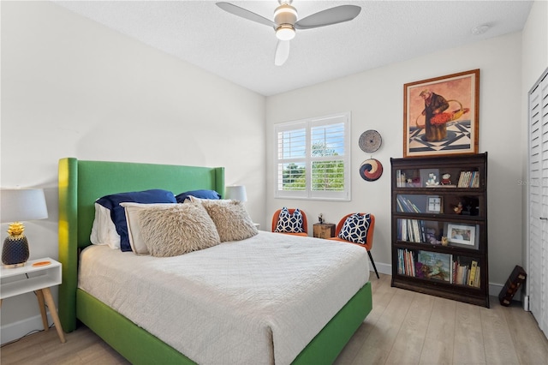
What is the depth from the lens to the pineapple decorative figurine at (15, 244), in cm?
189.6
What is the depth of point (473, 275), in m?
2.658
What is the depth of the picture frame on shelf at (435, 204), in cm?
289.8
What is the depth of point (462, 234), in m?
2.756
